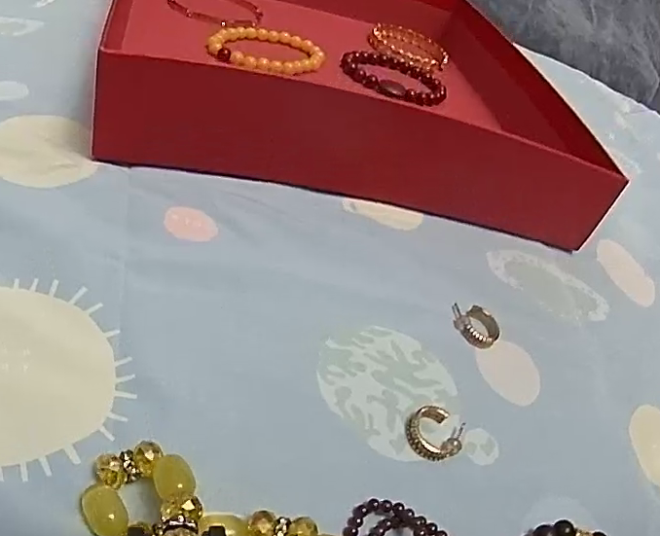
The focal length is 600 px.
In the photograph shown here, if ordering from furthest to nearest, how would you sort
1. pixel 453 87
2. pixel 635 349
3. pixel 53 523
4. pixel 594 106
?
pixel 594 106
pixel 453 87
pixel 635 349
pixel 53 523

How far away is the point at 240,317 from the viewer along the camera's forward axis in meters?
0.189

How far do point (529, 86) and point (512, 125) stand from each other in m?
0.029

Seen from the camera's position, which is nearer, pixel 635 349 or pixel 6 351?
pixel 6 351

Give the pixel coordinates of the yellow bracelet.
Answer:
(175, 526)

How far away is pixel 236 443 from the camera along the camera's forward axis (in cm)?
15.7

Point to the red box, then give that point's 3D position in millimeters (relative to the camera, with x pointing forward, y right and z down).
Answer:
(329, 147), at (233, 1, -47)

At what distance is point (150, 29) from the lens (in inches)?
12.52

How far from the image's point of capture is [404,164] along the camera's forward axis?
0.246 meters

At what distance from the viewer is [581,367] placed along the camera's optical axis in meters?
0.238

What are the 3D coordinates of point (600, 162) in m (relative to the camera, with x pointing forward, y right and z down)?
(0.285, 0.141, -0.059)

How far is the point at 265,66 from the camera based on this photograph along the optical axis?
31.4 centimetres

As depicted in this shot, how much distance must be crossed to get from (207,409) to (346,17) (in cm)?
35.5

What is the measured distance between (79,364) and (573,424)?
17.8 centimetres

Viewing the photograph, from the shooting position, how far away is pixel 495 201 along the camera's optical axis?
0.266m

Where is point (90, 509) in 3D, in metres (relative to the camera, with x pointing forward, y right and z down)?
(0.126, -0.056, 0.057)

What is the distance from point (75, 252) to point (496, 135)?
0.169 meters

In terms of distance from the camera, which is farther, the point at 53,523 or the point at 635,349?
the point at 635,349

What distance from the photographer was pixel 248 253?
0.210 metres
